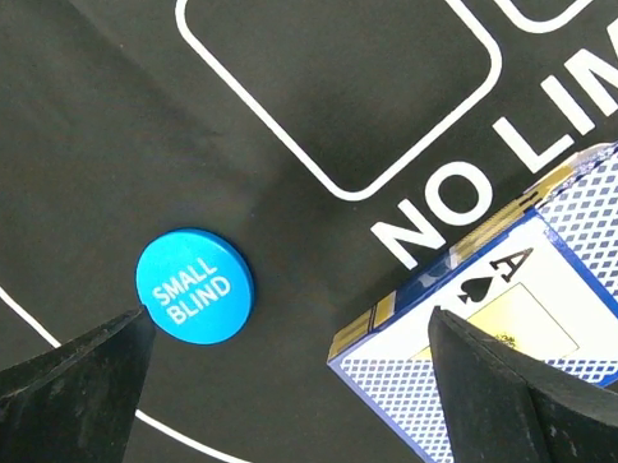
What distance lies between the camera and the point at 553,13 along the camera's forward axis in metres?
0.152

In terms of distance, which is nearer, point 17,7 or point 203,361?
point 17,7

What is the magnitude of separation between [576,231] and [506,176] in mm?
30

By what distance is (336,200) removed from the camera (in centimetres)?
18.4

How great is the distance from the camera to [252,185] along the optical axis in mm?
189

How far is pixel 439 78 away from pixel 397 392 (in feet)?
0.360

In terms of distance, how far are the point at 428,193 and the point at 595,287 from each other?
0.061m

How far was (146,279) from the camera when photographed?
20.6 cm

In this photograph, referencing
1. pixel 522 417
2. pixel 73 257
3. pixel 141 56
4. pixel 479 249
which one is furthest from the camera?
pixel 73 257

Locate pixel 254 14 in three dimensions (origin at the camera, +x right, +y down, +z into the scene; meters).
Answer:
(-0.018, -0.072, 0.170)

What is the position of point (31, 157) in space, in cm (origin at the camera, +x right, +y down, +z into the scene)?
(-11.4, -3.0, 20.5)

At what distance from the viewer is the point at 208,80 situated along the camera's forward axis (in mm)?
180

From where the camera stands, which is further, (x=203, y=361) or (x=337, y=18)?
(x=203, y=361)

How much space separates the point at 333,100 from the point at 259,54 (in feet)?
0.097

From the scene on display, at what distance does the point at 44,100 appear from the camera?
0.643 ft

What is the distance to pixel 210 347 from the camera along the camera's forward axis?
21.7cm

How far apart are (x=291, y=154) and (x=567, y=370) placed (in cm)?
12.0

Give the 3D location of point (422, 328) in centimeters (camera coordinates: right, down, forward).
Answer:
(3.9, 3.3, 17.0)

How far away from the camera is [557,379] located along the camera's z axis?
0.090m

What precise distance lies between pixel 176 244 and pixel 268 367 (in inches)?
2.61

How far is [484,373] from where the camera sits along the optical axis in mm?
105

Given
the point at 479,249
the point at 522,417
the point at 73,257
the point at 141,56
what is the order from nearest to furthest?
1. the point at 522,417
2. the point at 479,249
3. the point at 141,56
4. the point at 73,257

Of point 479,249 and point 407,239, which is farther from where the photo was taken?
point 407,239
